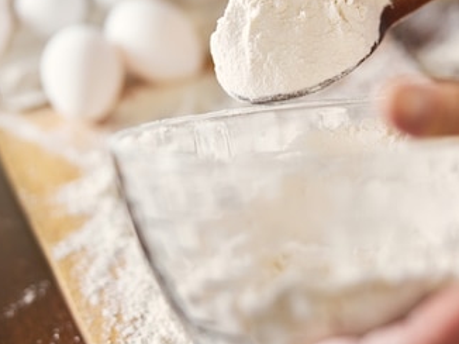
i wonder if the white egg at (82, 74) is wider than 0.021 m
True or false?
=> true
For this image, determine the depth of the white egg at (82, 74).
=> 0.722 m
